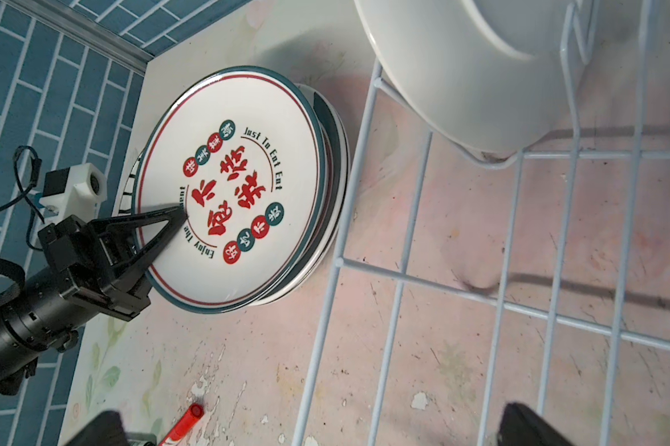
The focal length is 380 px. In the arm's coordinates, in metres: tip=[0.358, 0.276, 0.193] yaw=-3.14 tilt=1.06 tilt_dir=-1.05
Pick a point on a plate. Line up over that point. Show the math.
Plate: at (235, 159)
Going straight down, the gripper lands at: (513, 399)
Error right in the picture ~ -0.189 m
Error up in the picture ~ 0.190 m
Picture right, in the arm's axes = (cos(yaw), sin(yaw)) = (cos(-3.14), sin(-3.14)) = (-1.000, -0.002)
Picture up, in the arm's axes = (-sin(yaw), cos(yaw)) = (0.002, -1.000)
Move = error right * picture right + error up * picture up = -0.189 * (-1.000, -0.002) + 0.190 * (0.002, -1.000) = (0.189, -0.190) m
New position = tip + move = (0.358, 0.276) + (0.189, -0.190) = (0.547, 0.086) m
Length of the move = sqrt(0.189**2 + (-0.190)**2) = 0.268 m
Lined up before moving (within 0.02 m)? 0.268 >= 0.02, so no
